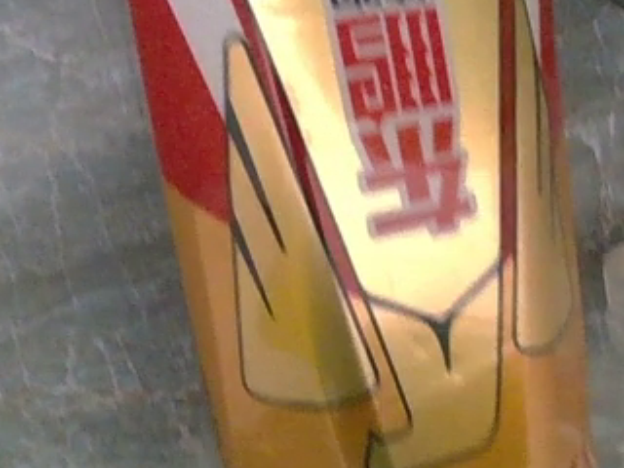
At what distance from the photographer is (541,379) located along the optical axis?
10.9 centimetres

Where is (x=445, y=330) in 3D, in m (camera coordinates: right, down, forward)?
(0.018, 0.013, 0.103)

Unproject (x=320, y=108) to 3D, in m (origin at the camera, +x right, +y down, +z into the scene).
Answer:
(0.001, -0.016, 0.097)

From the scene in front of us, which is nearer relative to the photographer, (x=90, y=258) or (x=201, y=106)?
(x=201, y=106)

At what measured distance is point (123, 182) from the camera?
0.512ft

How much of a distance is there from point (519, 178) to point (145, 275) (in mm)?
84

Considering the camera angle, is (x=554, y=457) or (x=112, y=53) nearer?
(x=554, y=457)

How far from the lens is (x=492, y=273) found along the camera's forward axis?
104mm

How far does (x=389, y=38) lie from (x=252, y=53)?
0.058 feet

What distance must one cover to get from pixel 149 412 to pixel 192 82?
3.32 inches

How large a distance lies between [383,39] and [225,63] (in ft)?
0.068

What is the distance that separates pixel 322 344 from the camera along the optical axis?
0.337 feet

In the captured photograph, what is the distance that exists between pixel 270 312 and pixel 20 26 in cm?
8.6

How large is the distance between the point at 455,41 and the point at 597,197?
94 millimetres

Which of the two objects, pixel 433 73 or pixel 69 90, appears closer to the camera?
pixel 433 73

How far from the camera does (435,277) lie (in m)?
0.102

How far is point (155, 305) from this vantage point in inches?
6.26

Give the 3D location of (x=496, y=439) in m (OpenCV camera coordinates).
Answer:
(0.026, 0.029, 0.107)

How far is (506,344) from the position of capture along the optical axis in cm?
10.6

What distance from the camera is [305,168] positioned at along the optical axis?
0.098m

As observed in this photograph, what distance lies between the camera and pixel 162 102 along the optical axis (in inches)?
4.21
